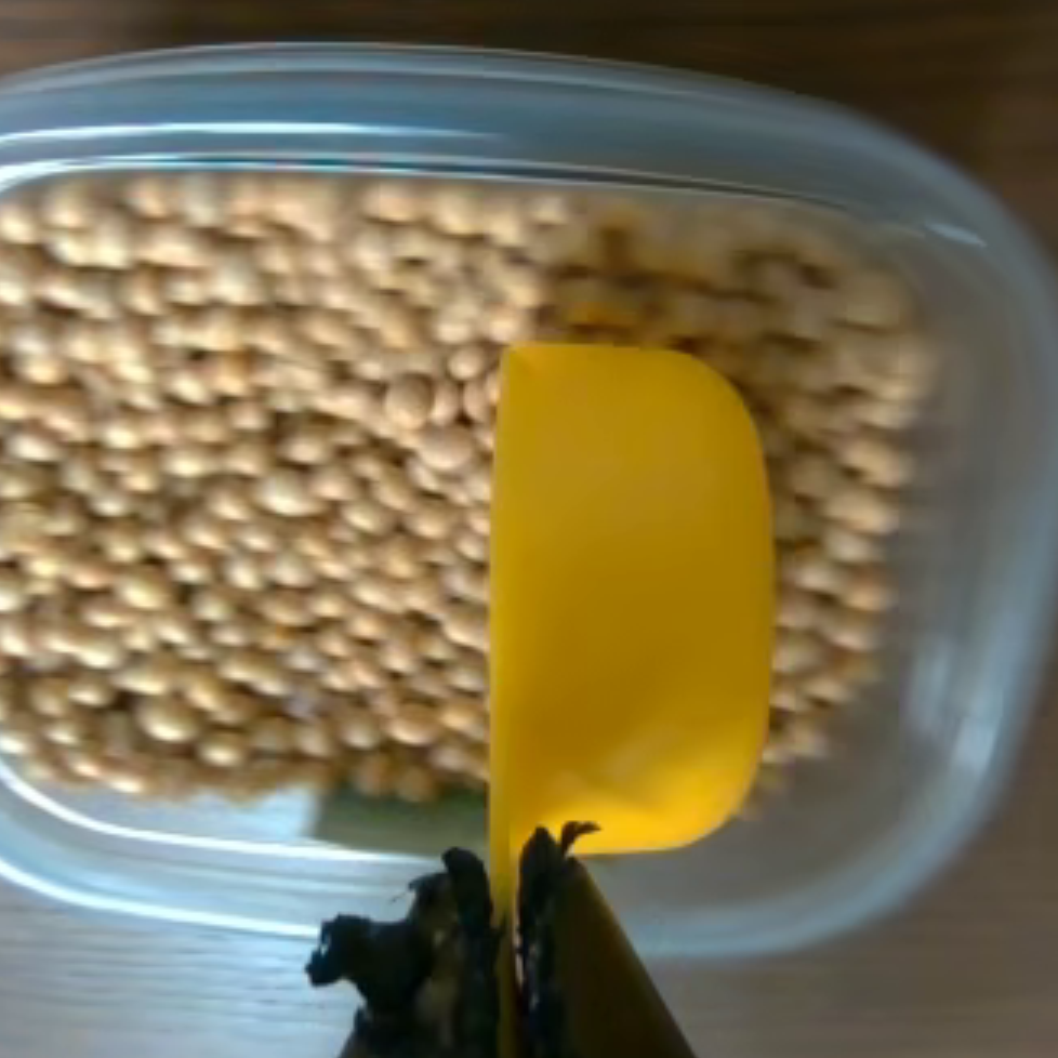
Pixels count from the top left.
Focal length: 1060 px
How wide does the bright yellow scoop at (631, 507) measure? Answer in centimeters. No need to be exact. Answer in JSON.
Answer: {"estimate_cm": 3}
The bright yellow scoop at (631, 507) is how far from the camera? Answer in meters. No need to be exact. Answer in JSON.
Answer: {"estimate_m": 0.11}
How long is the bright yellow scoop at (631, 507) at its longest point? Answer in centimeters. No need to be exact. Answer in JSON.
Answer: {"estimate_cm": 6}
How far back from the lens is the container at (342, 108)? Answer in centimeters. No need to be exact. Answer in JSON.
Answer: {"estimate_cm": 12}
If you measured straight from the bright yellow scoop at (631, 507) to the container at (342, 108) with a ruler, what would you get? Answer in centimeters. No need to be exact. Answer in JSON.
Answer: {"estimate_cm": 6}
